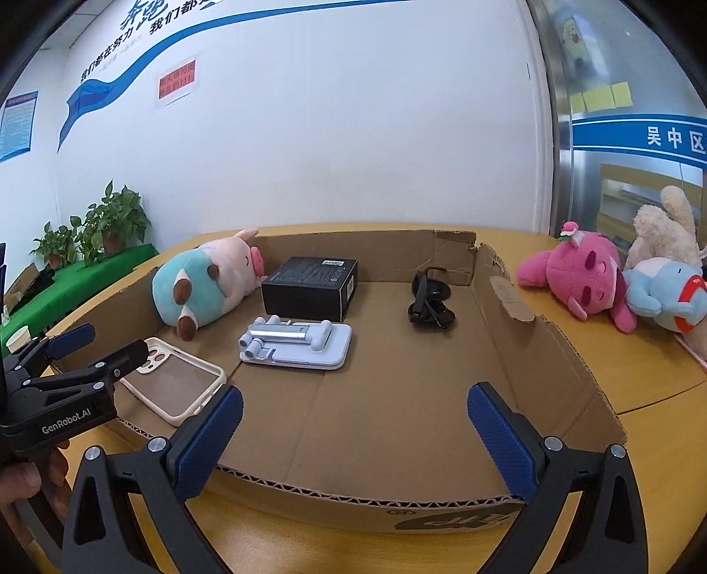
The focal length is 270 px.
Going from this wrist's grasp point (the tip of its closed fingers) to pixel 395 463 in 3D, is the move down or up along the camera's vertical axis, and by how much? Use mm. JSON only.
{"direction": "down", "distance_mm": 64}

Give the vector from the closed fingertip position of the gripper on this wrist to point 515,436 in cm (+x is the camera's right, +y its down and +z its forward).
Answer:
(4.8, 0.3, -6.4)

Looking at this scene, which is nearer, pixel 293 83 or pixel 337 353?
pixel 337 353

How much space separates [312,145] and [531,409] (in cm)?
90.9

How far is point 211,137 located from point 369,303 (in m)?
0.957

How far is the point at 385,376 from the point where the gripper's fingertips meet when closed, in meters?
0.106

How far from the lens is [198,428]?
7.1 centimetres

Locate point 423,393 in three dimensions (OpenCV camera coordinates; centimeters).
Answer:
(5.7, 7.0, 20.8)

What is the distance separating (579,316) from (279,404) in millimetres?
392

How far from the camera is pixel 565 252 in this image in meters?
0.293

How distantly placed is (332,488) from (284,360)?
12.6cm

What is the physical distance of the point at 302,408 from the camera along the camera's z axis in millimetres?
201

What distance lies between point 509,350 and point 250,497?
0.766ft

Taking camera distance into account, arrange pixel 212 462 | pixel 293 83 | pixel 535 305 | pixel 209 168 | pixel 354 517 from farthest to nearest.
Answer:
pixel 209 168
pixel 293 83
pixel 535 305
pixel 354 517
pixel 212 462

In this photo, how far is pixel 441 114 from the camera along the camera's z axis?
67.1 cm

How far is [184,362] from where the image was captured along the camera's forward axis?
0.247m

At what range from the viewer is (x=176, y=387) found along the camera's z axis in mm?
213

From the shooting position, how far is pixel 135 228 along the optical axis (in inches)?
35.59

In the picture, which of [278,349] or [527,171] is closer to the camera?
[278,349]

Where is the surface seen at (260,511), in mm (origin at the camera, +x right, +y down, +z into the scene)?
(-57, 126, 125)

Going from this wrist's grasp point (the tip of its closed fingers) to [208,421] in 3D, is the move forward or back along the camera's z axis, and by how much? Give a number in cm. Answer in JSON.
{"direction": "back", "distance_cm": 5.2}

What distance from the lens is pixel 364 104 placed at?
27.26 inches

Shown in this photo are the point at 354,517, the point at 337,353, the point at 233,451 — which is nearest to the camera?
the point at 354,517

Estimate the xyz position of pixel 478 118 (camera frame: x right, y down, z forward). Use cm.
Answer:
(40.2, -60.7, 65.1)

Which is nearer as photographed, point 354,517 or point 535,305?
point 354,517

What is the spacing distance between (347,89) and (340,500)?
972 mm

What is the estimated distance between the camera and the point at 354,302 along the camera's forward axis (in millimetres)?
353
